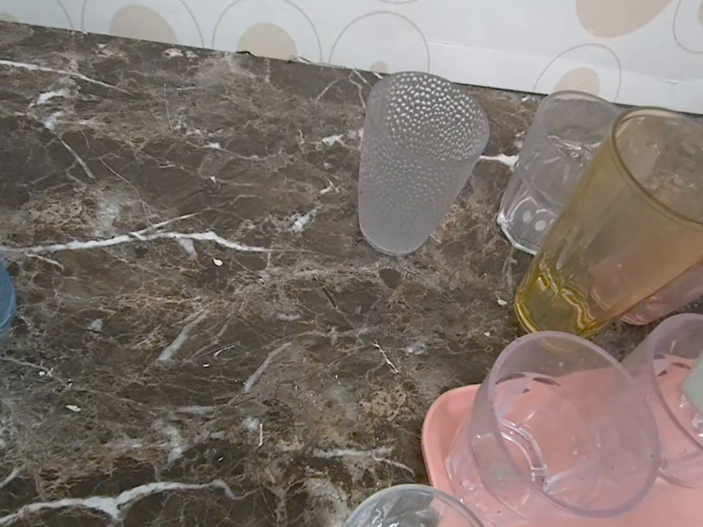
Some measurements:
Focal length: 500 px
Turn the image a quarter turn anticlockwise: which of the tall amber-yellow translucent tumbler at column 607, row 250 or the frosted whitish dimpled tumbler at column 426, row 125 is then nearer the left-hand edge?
the frosted whitish dimpled tumbler

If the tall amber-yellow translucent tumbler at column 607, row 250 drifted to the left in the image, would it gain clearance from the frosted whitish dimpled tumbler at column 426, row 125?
no

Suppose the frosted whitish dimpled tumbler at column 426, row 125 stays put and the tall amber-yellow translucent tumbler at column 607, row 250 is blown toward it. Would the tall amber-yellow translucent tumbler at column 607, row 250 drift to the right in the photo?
no

